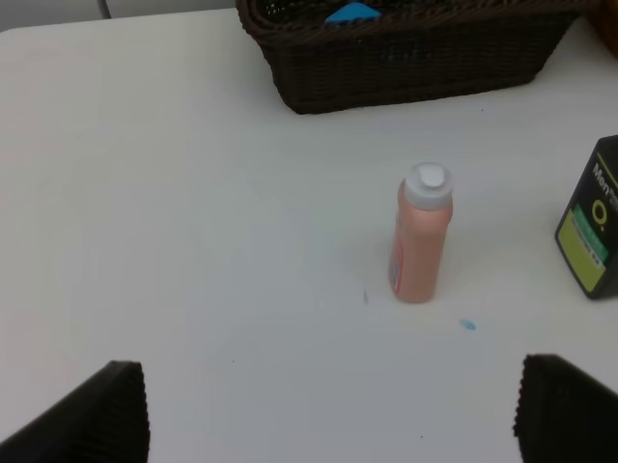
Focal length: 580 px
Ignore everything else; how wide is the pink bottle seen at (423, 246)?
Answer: 33 millimetres
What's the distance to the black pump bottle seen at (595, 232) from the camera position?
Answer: 387 millimetres
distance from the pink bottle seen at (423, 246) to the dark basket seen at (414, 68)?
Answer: 230 millimetres
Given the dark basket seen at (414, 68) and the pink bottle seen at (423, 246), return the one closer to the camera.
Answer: The pink bottle
